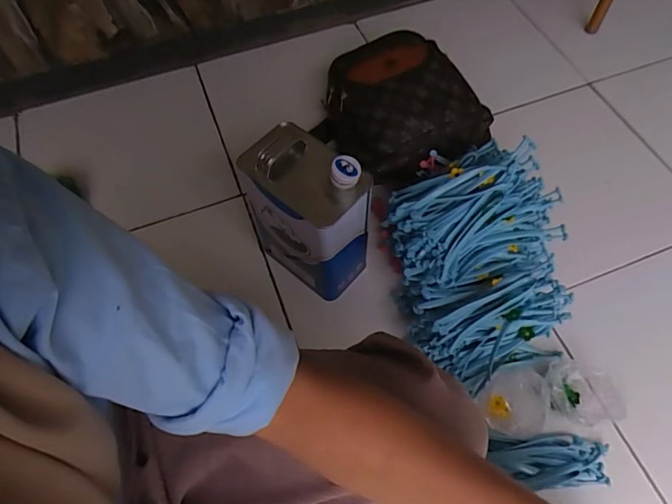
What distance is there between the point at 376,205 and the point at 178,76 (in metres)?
0.515

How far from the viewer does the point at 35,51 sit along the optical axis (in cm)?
85.2

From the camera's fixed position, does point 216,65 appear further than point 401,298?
Yes

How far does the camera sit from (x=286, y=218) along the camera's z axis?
600 millimetres

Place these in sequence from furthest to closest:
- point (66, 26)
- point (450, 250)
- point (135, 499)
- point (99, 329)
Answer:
point (66, 26) → point (450, 250) → point (135, 499) → point (99, 329)

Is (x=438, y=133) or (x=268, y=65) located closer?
(x=438, y=133)

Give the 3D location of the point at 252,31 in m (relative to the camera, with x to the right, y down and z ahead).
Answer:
(-0.179, -0.472, 0.952)

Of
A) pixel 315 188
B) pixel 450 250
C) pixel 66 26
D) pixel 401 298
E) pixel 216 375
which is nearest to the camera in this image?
pixel 216 375

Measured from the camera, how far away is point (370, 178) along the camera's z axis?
58.7 cm

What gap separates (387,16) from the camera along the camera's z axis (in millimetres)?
1036

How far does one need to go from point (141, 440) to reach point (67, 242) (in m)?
0.272

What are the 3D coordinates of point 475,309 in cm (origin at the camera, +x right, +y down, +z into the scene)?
(20.1, 8.2, 64.0)

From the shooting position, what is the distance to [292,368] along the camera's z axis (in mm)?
267

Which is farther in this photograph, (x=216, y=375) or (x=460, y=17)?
(x=460, y=17)

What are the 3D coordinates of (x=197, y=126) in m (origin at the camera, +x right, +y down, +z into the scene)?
(-0.284, -0.257, 0.911)

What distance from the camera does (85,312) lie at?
0.194 m

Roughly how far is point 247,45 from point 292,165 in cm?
50.5

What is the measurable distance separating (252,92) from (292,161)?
436mm

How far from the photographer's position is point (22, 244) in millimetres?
159

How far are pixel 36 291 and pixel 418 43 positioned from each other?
0.783 m

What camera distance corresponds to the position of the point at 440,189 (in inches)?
26.22

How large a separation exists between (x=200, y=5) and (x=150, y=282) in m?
0.856

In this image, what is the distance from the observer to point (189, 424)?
0.838 feet
